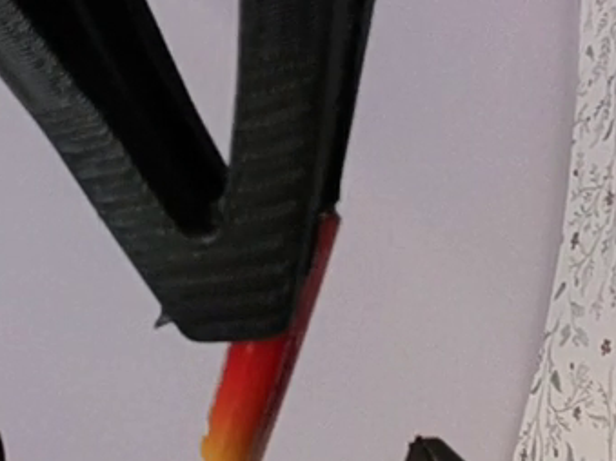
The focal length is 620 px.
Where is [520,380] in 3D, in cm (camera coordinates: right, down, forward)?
(24.6, 17.3, 67.6)

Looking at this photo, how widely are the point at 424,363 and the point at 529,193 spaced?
0.228 metres

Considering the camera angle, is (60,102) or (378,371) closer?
(60,102)

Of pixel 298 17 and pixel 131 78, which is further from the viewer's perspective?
pixel 131 78

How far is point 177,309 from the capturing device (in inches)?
3.05

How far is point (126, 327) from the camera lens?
65.4 cm

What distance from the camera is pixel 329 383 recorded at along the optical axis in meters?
0.665

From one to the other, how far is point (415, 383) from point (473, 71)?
0.364 m

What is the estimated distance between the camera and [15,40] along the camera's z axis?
0.217 feet

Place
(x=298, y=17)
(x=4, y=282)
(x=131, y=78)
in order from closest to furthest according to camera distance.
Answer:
(x=298, y=17) < (x=131, y=78) < (x=4, y=282)

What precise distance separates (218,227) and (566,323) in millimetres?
622

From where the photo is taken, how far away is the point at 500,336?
26.77 inches

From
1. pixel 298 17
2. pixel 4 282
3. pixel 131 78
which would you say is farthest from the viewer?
pixel 4 282

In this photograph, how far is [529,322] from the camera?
2.240ft

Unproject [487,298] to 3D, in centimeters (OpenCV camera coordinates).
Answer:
(20.4, 7.9, 68.3)

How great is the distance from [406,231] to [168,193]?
623 mm

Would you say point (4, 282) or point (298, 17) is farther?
point (4, 282)

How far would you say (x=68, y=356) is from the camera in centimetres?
64.6

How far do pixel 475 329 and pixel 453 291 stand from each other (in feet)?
0.166

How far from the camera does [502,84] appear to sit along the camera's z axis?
2.322 ft

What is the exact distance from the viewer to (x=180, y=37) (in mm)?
690

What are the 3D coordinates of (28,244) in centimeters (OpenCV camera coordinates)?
(-31.5, 2.0, 65.3)

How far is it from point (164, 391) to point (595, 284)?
1.509 feet
